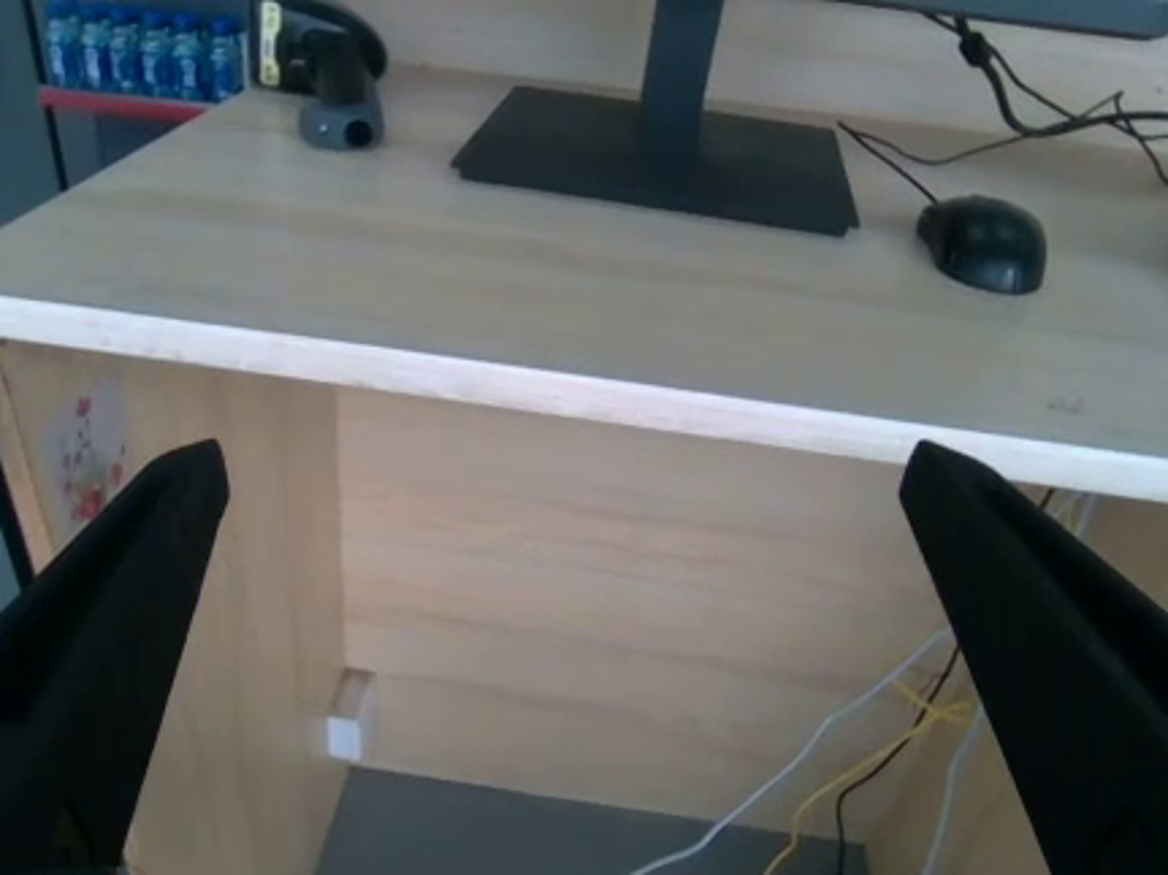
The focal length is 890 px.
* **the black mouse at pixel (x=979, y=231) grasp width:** 66 mm.
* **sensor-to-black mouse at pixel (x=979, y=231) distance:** 458 mm.
